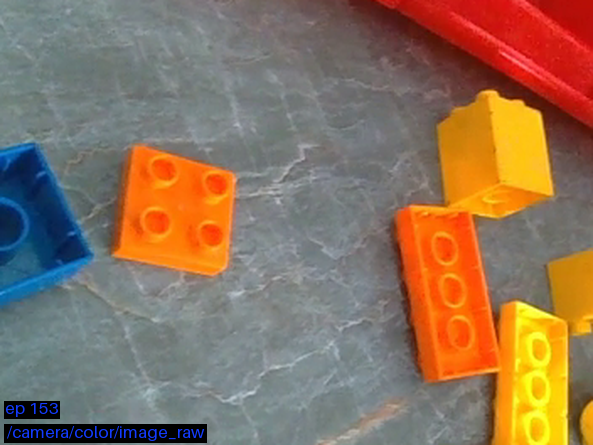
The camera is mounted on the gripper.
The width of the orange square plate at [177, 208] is 33 mm.
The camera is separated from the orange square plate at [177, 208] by 191 mm.
